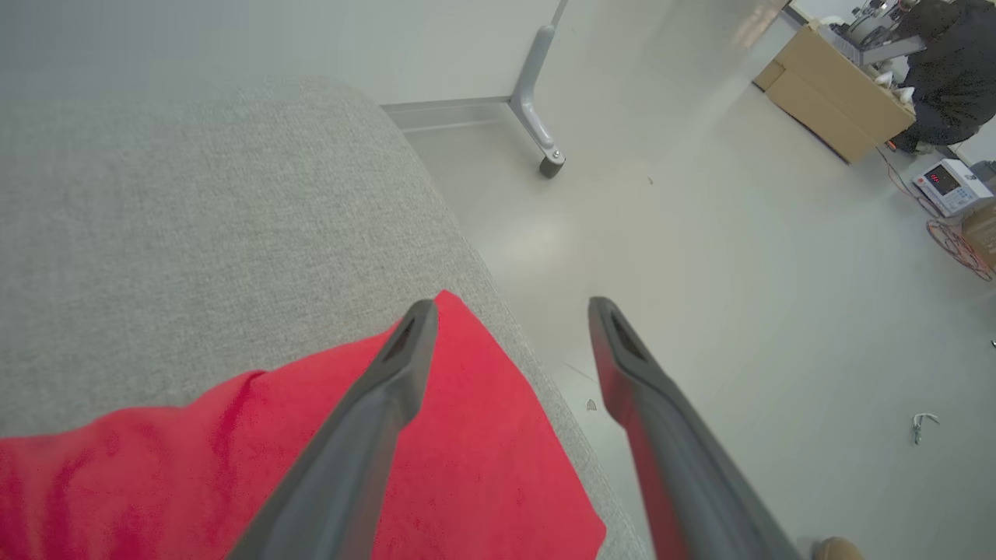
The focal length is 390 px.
**Along whichever side is longest, how long is the cardboard box seen at (x=818, y=86)?
a: 22.9 inches
b: 3.4 inches
c: 6.4 inches
d: 12.1 inches**
a

**Could you estimate how far the grey wheeled leg seen at (x=524, y=107) is from the camera?
a: 33.4 inches
b: 22.0 inches**
a

**whats closer to the camera the cardboard box seen at (x=818, y=86) or the smooth red cloth seen at (x=146, y=484)
a: the cardboard box
b: the smooth red cloth**
b

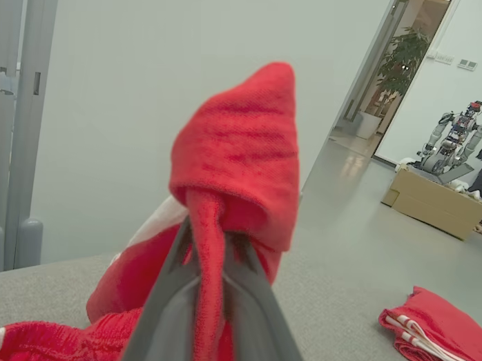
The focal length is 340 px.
**Could you estimate how far the garment seen at (x=441, y=340) is from the camera?
a: 3.2 inches
b: 7.0 inches
c: 32.4 inches
d: 15.0 inches**
d

